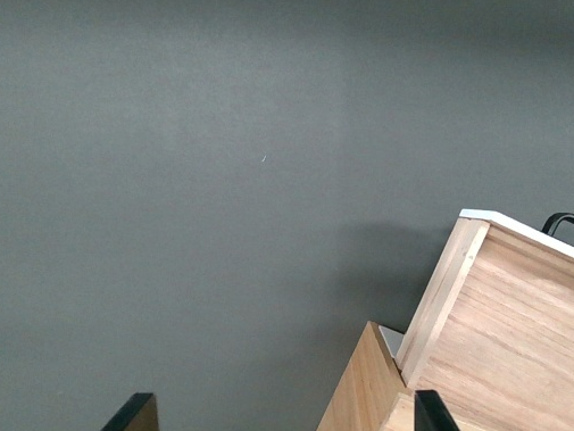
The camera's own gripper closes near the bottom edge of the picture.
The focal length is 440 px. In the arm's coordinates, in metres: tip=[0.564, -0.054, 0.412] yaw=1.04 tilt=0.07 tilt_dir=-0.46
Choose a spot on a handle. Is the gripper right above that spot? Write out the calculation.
Handle: pixel (560, 217)
Where the gripper would land: (306, 249)
Offset right in the image ≈ 0.255 m
Offset up in the image ≈ 0.050 m
Image right, in the arm's axes = (cos(yaw), sin(yaw)) = (cos(1.04), sin(1.04)) = (0.506, 0.862)
Image up, in the arm's axes = (-sin(yaw), cos(yaw)) = (-0.862, 0.506)
Move = offset right × image right + offset up × image up = 0.255 × (0.506, 0.862) + 0.050 × (-0.862, 0.506) = (0.086, 0.245) m
Target = tip + move = (0.564, -0.054) + (0.086, 0.245) = (0.650, 0.191) m
Distance to move = √(0.086² + 0.245²) = 0.260 m
Lined up (within 0.02 m)? 0.260 ≥ 0.02, so no
